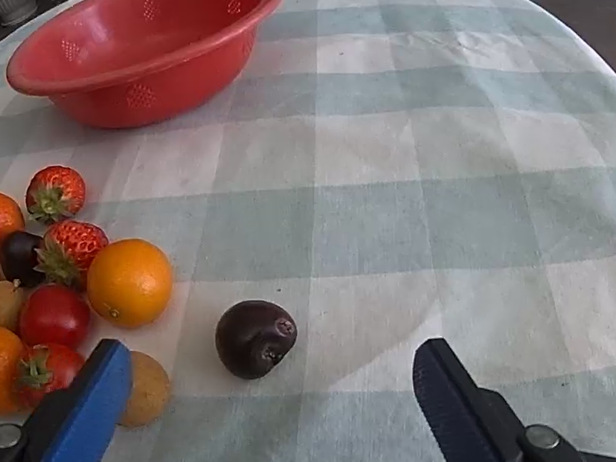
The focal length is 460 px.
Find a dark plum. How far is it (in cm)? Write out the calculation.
Pixel: (255, 338)
Edge pixels: (224, 365), (281, 307)
Size in the image = √((281 − 224)² + (365 − 307)²) = 81 px
Actual size ≈ 3.0 cm
Depth = focal length × actual size / size in the image = 460 × 3.0 / 81 = 17.0 cm
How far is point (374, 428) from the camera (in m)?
0.145
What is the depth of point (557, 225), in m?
0.185
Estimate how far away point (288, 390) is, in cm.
16.1
